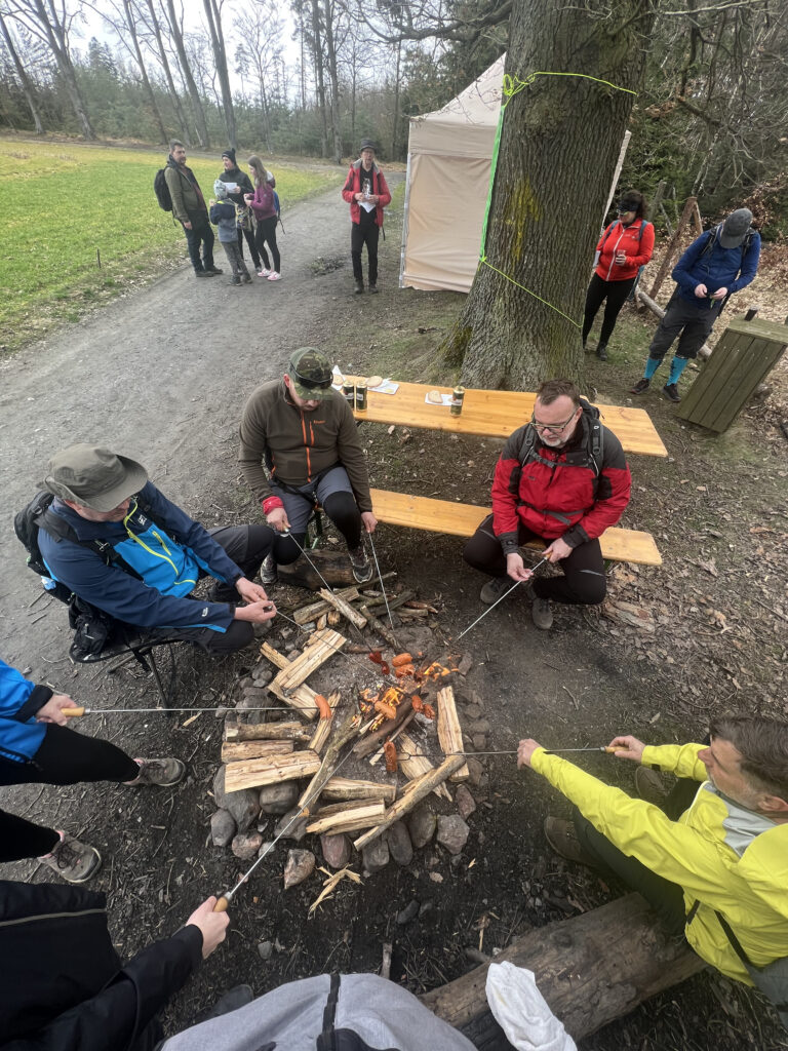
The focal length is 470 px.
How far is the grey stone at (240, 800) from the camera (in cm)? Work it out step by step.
Opposite edges: (213, 782), (258, 817)
Real span ≈ 33.9 cm
Span in pixels = √((258 - 213)² + (817 - 782)²) = 57 px
Distance = focal length × real span / span in pixels = 470 × 33.9 / 57 = 279.5 cm
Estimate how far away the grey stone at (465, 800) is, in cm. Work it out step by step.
Opposite edges: (460, 784), (468, 817)
Real span ≈ 21.1 cm
Span in pixels = √((468 - 460)² + (817 - 784)²) = 34 px
Distance = focal length × real span / span in pixels = 470 × 21.1 / 34 = 291.7 cm
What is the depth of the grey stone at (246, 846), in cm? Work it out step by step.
Opposite edges: (230, 845), (262, 845)
Real span ≈ 17.8 cm
Span in pixels = 262 - 230 = 32 px
Distance = focal length × real span / span in pixels = 470 × 17.8 / 32 = 261.4 cm
